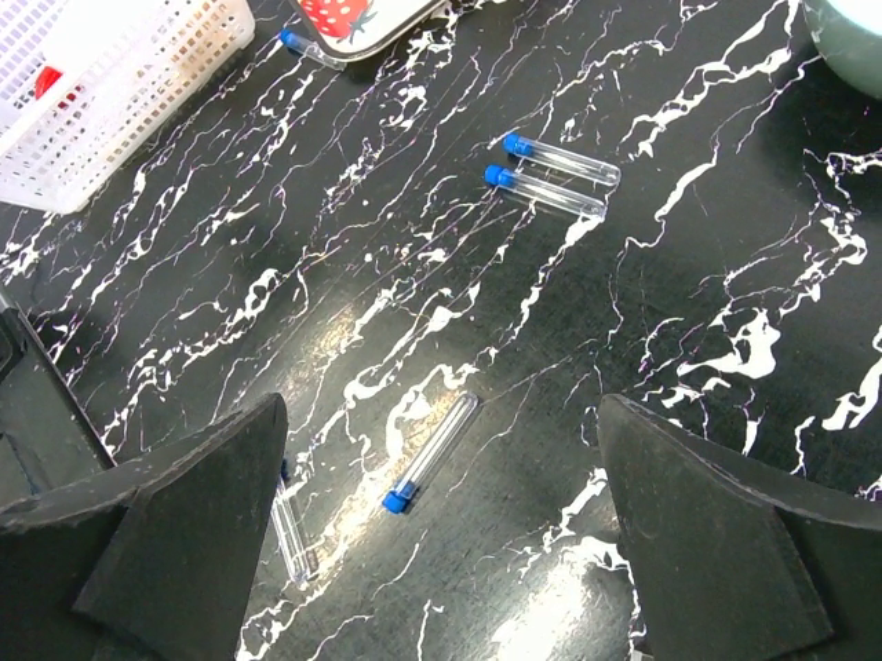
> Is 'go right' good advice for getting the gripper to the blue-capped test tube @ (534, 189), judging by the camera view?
Yes
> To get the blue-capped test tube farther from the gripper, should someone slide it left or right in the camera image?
Right
